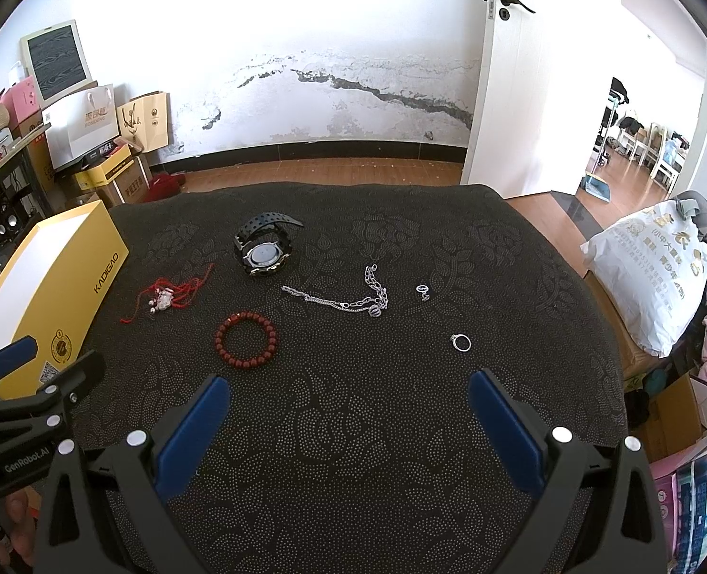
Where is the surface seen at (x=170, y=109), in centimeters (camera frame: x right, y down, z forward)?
(-105.5, -104.0, 121.1)

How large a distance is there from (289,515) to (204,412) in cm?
15.8

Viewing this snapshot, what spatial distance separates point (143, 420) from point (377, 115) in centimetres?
160.1

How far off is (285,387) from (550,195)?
5.944 ft

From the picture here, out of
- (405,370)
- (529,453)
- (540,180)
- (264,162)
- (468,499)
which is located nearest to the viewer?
(529,453)

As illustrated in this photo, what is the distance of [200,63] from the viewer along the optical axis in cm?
104.4

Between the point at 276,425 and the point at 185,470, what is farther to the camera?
the point at 276,425

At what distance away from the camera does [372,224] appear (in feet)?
1.315

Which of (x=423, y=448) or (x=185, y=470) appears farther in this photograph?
(x=423, y=448)

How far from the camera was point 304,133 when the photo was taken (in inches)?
56.69

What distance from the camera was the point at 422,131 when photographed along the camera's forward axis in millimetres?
1428

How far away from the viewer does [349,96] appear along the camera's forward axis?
128.9cm

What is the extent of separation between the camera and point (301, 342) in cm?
27.8

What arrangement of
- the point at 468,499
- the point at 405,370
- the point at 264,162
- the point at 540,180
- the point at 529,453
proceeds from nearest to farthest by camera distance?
the point at 529,453
the point at 468,499
the point at 405,370
the point at 540,180
the point at 264,162

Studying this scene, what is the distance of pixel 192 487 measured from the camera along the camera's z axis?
6.88 inches

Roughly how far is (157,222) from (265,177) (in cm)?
111.1

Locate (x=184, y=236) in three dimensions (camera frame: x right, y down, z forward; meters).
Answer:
(-0.258, -0.078, 0.388)

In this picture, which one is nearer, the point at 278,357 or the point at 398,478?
the point at 398,478

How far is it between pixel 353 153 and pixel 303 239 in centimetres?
134.5

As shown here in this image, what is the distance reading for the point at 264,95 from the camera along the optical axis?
1255mm

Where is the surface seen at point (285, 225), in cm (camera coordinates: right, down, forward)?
(-9.6, -8.8, 40.0)

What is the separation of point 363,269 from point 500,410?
0.271 metres

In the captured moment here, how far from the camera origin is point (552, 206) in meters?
1.314
